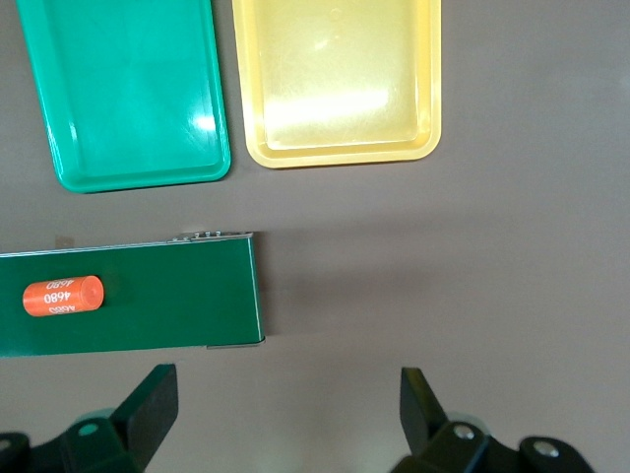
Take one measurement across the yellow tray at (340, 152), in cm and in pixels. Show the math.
Actual size: about 26.7 cm
Edges: (240, 84), (440, 84)
Apparent size = 440 - 240 = 200 px
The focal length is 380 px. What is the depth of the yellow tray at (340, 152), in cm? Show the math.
Depth = focal length * actual size / apparent size = 380 * 26.7 / 200 = 50.7 cm
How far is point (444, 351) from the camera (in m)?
0.60
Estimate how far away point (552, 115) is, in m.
0.53
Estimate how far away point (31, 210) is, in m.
0.57
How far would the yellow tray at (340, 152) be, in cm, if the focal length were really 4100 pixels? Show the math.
Depth = focal length * actual size / apparent size = 4100 * 26.7 / 200 = 547.4 cm
